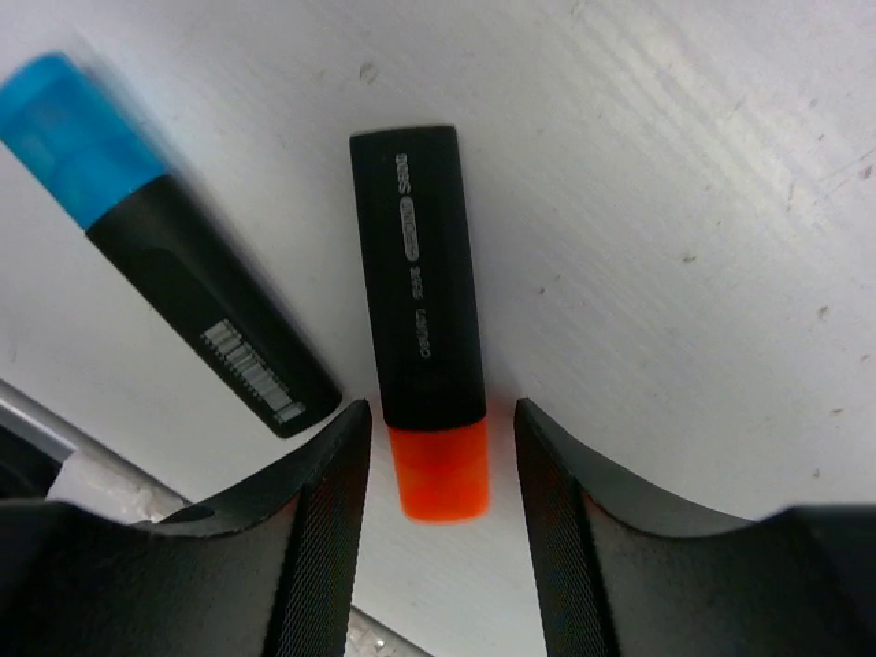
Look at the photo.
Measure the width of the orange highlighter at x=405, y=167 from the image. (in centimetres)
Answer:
2.6 cm
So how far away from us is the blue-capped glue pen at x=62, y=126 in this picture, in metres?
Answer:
0.117 m
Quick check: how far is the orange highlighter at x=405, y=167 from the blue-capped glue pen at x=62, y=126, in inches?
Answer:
3.0 in
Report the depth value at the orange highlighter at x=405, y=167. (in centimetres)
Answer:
11.6 cm
